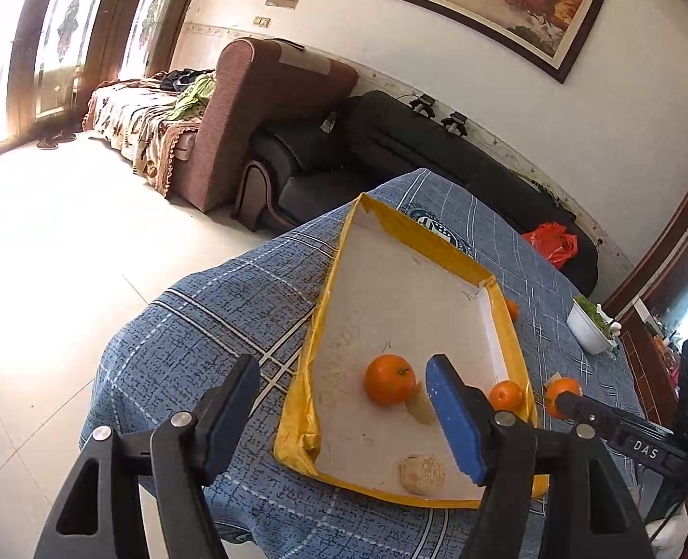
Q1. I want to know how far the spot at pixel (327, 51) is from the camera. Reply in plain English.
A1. I'd estimate 1.63 meters.

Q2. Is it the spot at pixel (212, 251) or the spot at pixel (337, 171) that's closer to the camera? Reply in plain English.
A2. The spot at pixel (212, 251) is nearer.

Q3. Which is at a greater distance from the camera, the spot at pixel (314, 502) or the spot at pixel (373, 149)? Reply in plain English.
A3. The spot at pixel (373, 149) lies farther out.

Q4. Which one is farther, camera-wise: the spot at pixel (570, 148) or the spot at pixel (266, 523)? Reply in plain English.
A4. I'd go with the spot at pixel (570, 148).

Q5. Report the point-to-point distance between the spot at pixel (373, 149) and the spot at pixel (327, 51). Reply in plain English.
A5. Approximately 0.93 meters.

